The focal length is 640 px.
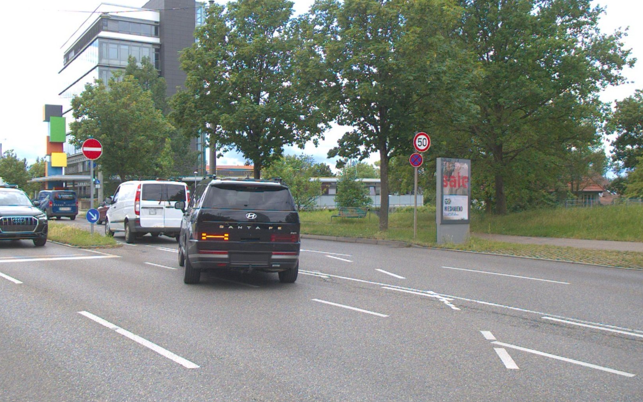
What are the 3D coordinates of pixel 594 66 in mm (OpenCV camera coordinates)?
(11417, -5367, 26881)

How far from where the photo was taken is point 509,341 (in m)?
6.88

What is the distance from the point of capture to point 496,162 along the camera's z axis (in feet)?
96.6

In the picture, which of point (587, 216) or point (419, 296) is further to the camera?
point (587, 216)

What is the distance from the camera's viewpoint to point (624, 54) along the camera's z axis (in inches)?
1050

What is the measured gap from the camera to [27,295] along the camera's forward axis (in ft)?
30.2

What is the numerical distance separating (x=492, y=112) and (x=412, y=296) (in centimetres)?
1880

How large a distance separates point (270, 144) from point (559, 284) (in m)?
18.0

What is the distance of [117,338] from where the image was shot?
661cm

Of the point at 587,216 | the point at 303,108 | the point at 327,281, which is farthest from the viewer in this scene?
the point at 303,108

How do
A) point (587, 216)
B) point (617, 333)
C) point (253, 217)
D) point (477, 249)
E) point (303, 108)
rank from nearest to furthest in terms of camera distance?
point (617, 333), point (253, 217), point (477, 249), point (587, 216), point (303, 108)

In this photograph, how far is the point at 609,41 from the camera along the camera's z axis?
26696mm

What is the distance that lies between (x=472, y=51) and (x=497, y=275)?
15731 mm

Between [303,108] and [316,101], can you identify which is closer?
[316,101]

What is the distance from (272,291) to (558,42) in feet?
63.3

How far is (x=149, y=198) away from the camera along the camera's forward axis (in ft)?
62.2

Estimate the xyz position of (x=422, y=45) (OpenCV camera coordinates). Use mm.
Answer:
(3259, -4794, 20626)

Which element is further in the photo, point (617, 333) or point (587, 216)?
point (587, 216)

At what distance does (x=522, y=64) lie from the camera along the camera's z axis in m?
24.7

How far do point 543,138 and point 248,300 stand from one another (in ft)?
64.8

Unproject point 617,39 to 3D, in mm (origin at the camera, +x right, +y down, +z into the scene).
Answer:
(12990, -6759, 28265)

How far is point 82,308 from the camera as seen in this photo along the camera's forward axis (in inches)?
323

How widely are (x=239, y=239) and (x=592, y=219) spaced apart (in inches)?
725
